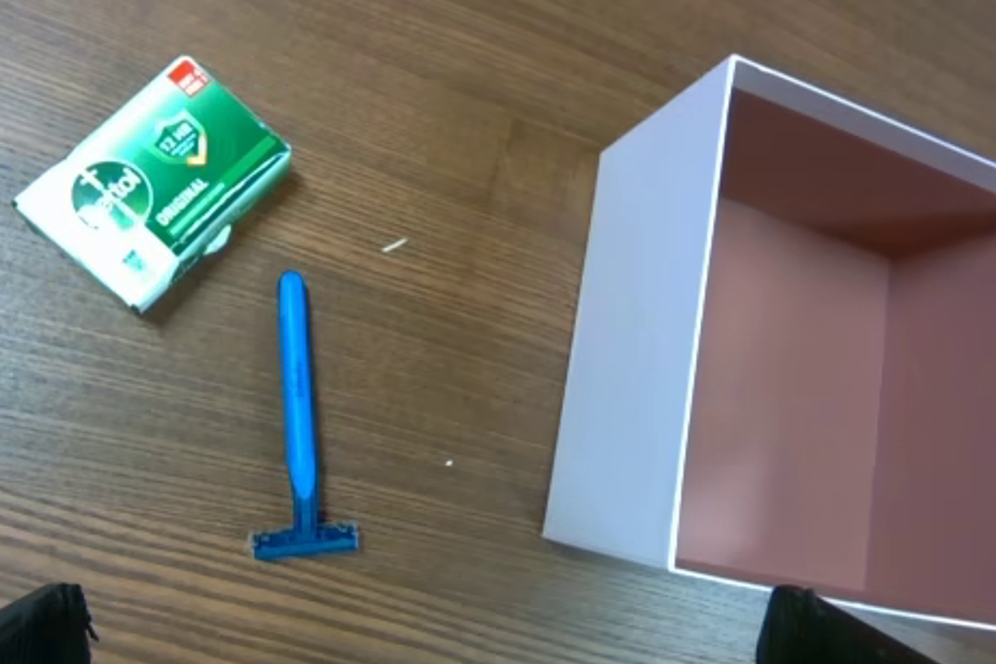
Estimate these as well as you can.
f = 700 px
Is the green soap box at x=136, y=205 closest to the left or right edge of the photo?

left

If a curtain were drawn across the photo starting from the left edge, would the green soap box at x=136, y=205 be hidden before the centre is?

yes

